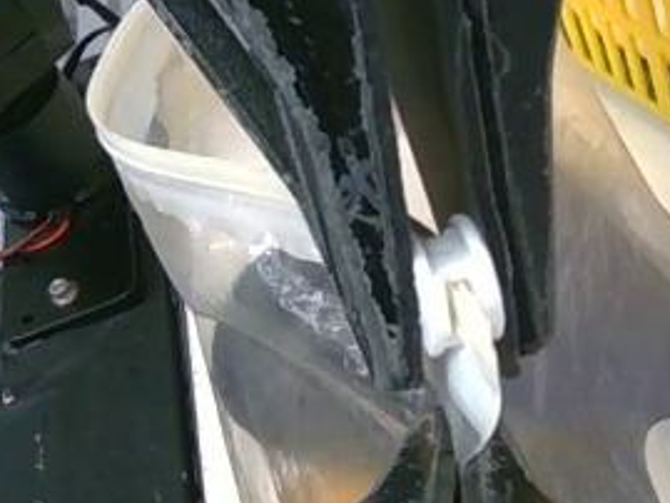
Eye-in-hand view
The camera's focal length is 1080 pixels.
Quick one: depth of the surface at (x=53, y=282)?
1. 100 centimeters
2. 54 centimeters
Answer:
2
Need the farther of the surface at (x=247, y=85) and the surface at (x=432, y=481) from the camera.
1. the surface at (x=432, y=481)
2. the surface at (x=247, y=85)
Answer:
2
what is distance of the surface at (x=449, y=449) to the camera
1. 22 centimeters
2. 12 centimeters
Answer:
2
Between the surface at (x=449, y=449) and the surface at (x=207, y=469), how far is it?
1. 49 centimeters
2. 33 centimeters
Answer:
2
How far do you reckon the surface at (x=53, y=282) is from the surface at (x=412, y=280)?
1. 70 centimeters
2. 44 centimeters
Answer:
2
